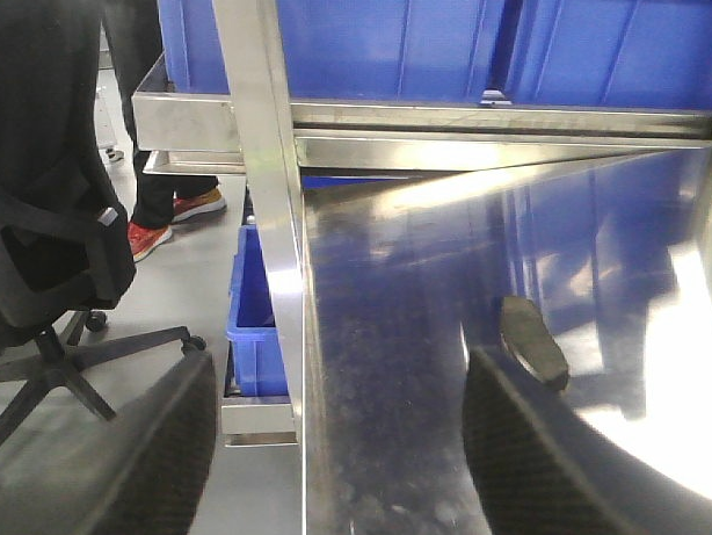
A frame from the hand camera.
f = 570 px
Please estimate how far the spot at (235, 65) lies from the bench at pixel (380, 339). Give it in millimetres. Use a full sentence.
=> In the real scene, the spot at (235, 65) and the bench at pixel (380, 339) are separated by 343 mm, point to point.
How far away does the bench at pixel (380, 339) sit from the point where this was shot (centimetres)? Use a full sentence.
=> Along the camera's viewing axis, the bench at pixel (380, 339) is 48.2 cm out.
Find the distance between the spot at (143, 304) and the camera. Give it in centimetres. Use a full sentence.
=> The range from the camera to the spot at (143, 304) is 183.5 cm.
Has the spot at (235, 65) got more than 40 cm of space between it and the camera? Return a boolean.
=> true
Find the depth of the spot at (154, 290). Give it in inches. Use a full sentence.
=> The spot at (154, 290) lies at roughly 74.8 in from the camera.
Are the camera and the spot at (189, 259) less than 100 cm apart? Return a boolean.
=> false
